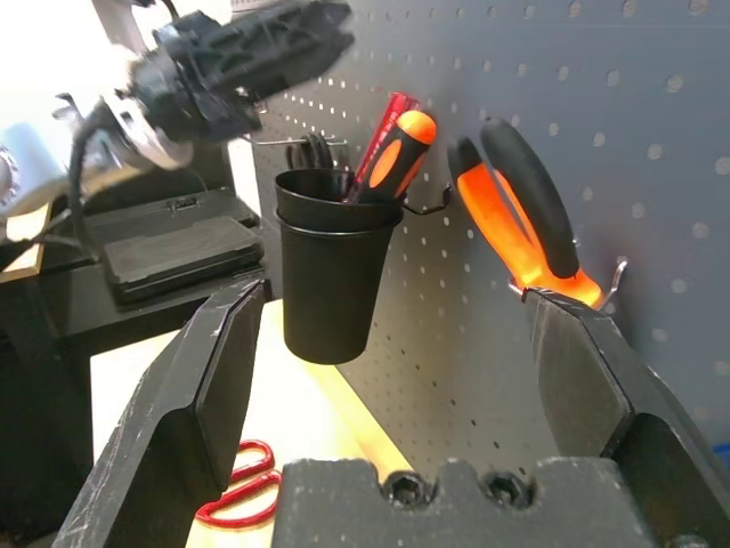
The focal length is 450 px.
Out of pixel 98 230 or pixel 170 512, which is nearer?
pixel 170 512

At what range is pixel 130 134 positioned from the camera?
0.308m

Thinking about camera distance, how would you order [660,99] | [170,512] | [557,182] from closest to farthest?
1. [170,512]
2. [660,99]
3. [557,182]

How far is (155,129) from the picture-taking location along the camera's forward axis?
11.90 inches

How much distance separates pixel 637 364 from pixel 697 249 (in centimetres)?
11.6

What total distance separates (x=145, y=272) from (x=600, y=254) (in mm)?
901

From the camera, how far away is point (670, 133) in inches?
6.62

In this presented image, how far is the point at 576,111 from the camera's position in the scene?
0.654 ft

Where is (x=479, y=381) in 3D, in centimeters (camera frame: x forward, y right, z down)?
(31.6, 8.5, 7.7)

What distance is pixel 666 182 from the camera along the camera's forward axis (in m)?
0.173

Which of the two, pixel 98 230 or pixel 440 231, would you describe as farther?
pixel 98 230

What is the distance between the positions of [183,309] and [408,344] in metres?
0.678

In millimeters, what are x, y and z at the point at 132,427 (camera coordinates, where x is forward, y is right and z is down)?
(74, -37, 26)

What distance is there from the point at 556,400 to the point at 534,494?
0.052 metres

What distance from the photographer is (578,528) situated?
0.052 metres

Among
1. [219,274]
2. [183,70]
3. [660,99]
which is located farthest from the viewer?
[219,274]

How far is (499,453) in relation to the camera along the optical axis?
31.6 centimetres

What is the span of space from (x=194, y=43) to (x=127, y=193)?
1.183m

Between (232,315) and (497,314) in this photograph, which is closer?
(232,315)

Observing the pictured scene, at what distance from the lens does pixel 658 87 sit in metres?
0.168

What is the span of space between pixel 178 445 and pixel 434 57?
0.263 metres

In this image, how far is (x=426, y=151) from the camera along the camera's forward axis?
0.244 metres

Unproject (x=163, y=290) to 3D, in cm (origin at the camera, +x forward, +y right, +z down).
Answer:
(95.3, -40.7, 4.2)
